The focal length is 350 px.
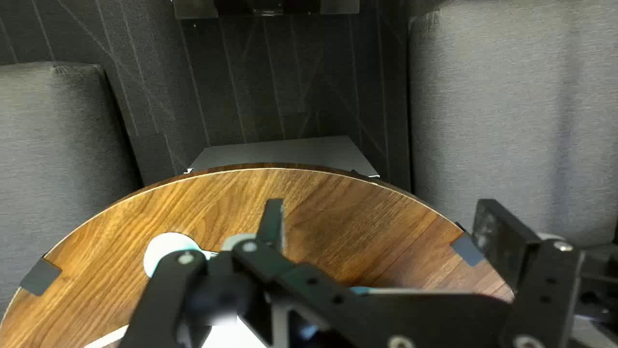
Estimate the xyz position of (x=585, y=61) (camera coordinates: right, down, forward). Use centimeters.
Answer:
(74.5, -31.1, 96.3)

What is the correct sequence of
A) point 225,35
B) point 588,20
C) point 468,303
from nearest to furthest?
point 468,303 < point 588,20 < point 225,35

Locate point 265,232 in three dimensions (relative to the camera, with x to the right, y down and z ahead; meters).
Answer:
(-0.017, 0.020, 0.128)

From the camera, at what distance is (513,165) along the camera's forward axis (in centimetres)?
105.4

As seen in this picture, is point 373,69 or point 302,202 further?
point 373,69

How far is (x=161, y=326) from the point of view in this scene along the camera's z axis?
8.2 centimetres

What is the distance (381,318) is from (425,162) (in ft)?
3.606

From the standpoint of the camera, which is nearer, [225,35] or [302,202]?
[302,202]

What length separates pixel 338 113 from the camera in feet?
4.631

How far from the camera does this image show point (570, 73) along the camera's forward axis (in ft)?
3.196

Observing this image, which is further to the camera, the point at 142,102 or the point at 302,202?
the point at 142,102

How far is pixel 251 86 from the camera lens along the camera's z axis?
4.471 feet

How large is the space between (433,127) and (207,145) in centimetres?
86.9

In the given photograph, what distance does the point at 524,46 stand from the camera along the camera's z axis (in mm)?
951

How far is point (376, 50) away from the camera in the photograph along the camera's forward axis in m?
1.344

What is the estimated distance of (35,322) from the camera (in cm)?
44.8

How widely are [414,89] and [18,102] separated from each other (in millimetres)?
1141

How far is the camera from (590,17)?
92.8cm

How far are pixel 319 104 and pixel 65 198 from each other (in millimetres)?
911

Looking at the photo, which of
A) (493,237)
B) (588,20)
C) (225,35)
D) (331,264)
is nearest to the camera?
(493,237)

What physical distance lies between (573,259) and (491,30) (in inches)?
39.56

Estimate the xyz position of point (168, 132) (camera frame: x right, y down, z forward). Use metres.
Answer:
(-0.567, -0.172, 1.408)

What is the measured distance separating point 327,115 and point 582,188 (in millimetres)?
879
